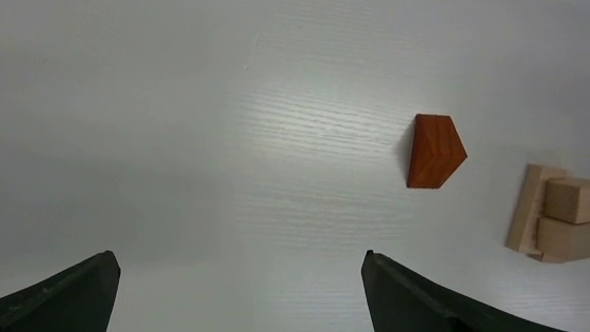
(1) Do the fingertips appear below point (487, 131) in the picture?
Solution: Yes.
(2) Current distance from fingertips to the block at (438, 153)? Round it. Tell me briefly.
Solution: Measured from the fingertips, the block at (438, 153) is 0.22 metres away.
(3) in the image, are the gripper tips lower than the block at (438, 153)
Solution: Yes.
